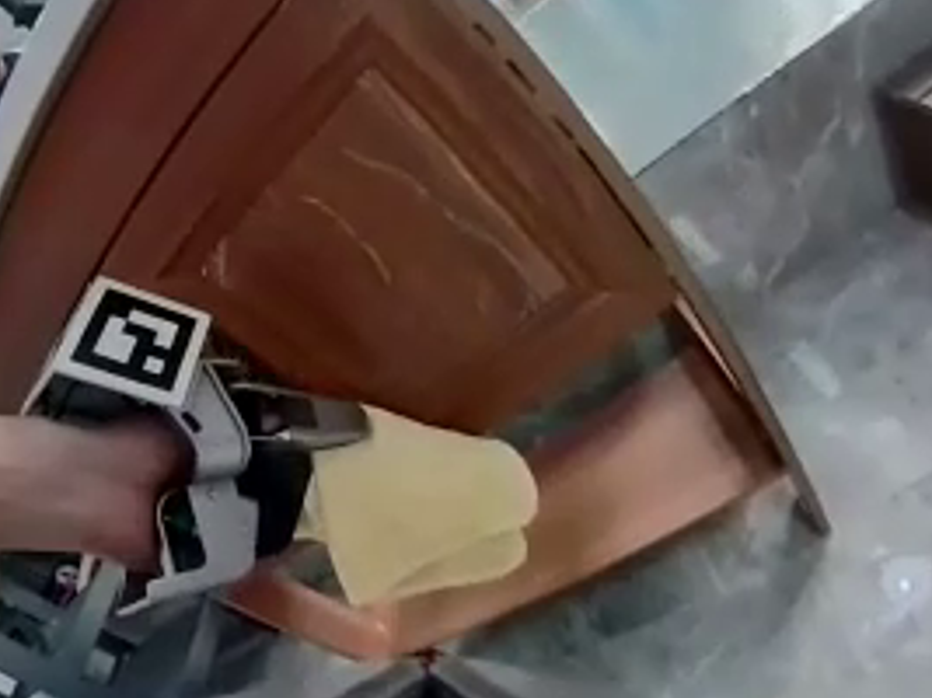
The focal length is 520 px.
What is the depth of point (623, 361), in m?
0.699
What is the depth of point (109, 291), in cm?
24.1
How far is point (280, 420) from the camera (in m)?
0.286
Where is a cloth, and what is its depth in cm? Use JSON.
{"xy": [410, 511], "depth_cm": 33.7}
